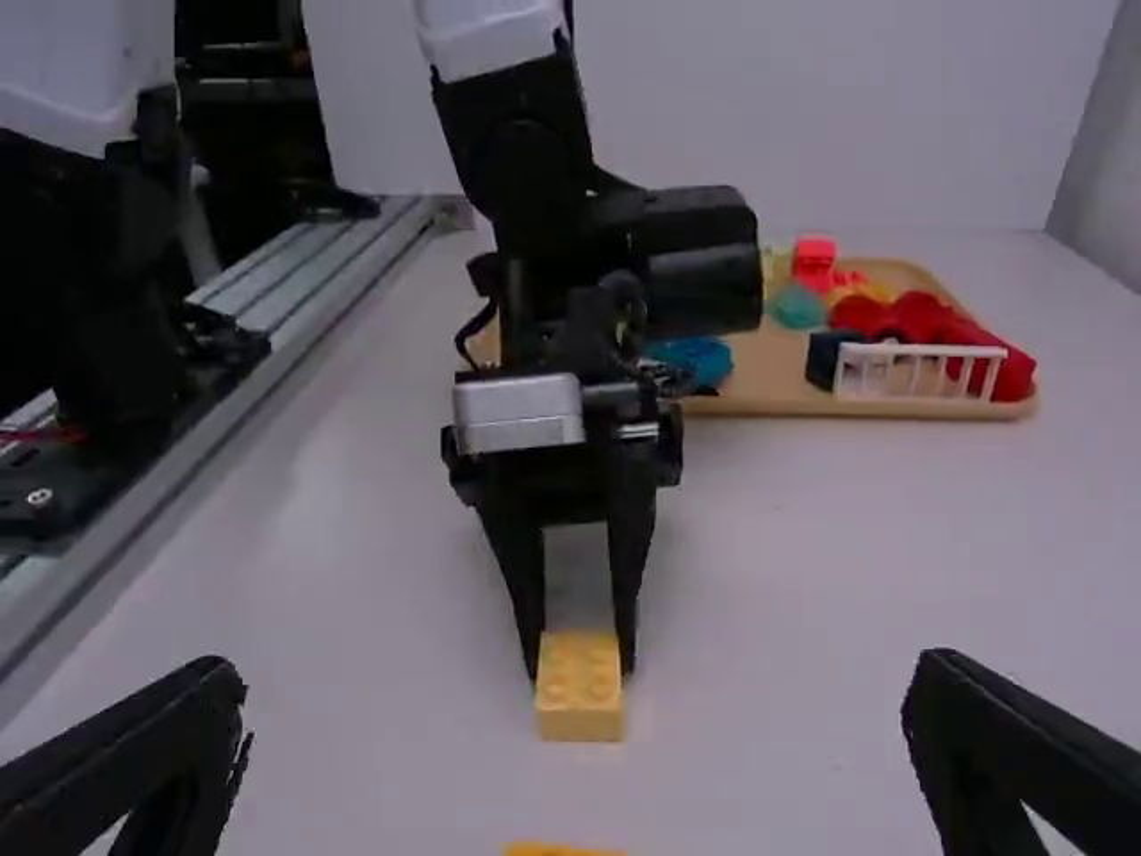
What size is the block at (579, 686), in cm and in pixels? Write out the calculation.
Actual size ~ 4.0 cm
Edge pixels: (579, 632), (579, 740)
Apparent size = 740 - 632 = 108 px
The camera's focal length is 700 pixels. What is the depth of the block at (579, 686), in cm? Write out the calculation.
Distance from the camera = focal length * actual size / apparent size = 700 * 4.0 / 108 = 25.9 cm
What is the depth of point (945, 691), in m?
0.085
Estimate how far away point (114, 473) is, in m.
0.328
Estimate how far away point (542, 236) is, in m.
0.297
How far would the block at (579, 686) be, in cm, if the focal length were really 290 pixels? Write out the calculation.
Distance from the camera = focal length * actual size / apparent size = 290 * 4.0 / 108 = 10.7 cm
